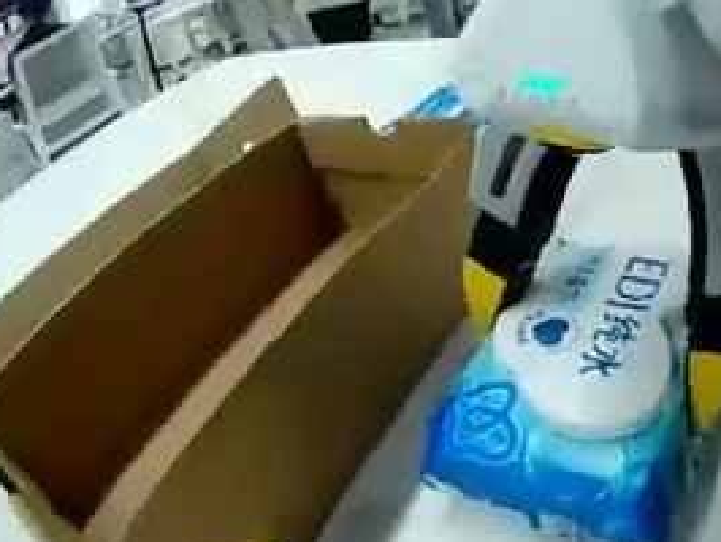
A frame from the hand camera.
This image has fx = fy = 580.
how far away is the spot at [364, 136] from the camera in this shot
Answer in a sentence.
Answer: The spot at [364, 136] sits 36.2 centimeters from the camera.
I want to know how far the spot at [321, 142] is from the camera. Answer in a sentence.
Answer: Looking through the camera, the spot at [321, 142] is about 38.6 centimeters away.
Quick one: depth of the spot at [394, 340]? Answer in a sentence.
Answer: Along the camera's viewing axis, the spot at [394, 340] is 26.4 centimeters out.
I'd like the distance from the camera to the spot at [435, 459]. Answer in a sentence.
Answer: The range from the camera to the spot at [435, 459] is 20.3 centimeters.
